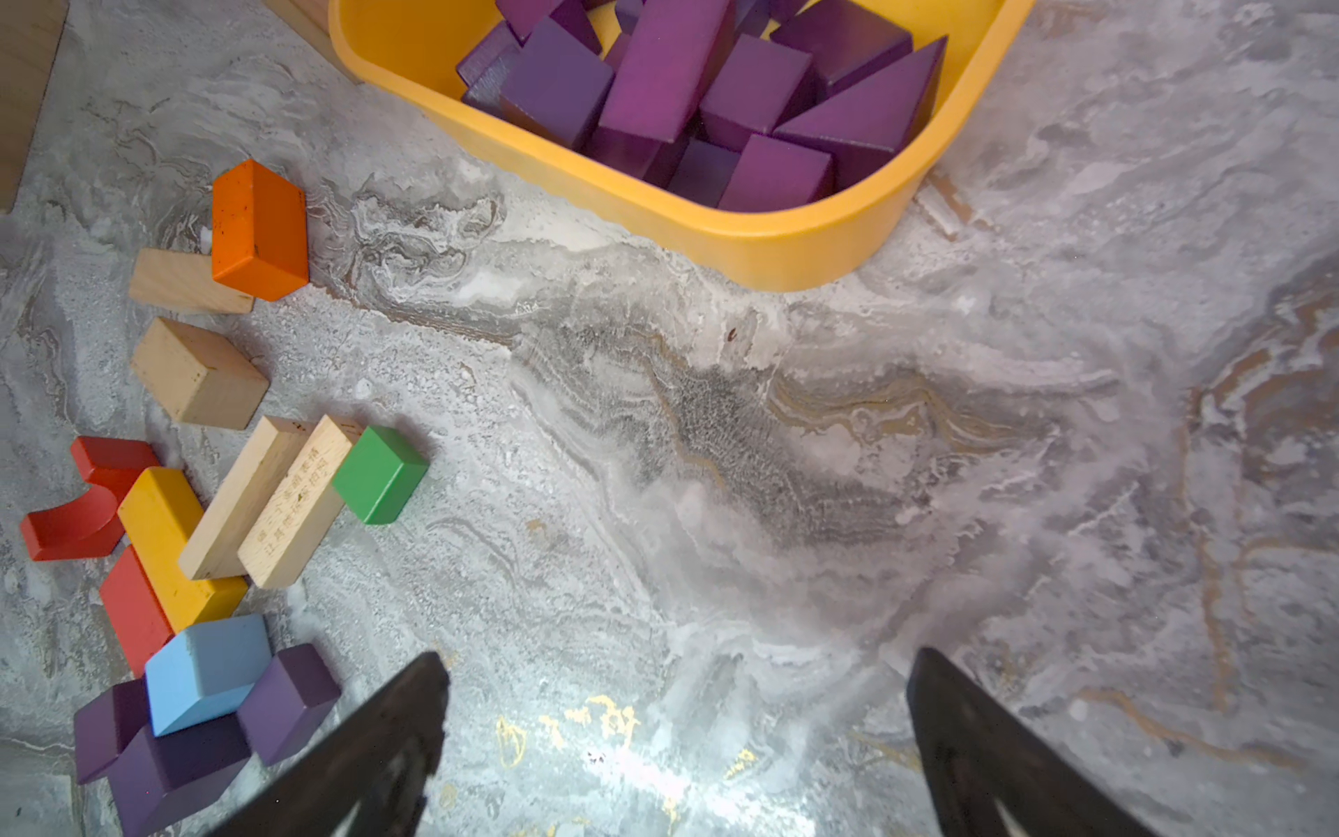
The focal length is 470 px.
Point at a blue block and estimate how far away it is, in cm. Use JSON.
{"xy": [206, 670], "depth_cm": 19.8}
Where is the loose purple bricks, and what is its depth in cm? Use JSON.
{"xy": [290, 699], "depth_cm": 19.6}
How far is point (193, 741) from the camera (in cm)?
20.4
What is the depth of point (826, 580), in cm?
15.7
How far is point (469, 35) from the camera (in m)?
0.234
